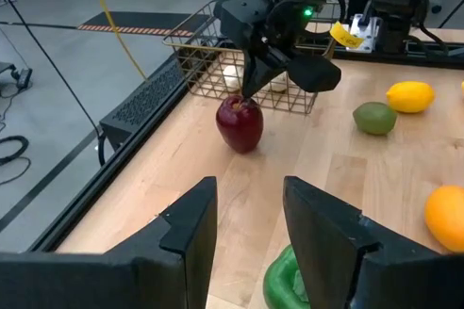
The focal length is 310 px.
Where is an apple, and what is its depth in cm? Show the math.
Location: (238, 112)
Opposite edges: (221, 103), (258, 140)
Apparent size = √((258 − 221)² + (140 − 103)²) = 52 px
Real size ≈ 8.0 cm
Distance = focal length × real size ÷ apparent size = 310 × 8.0 ÷ 52 = 47.7 cm
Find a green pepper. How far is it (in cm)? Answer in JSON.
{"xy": [284, 293], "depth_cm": 25.3}
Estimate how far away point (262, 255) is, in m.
0.352
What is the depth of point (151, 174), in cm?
46.8
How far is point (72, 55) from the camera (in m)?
2.886
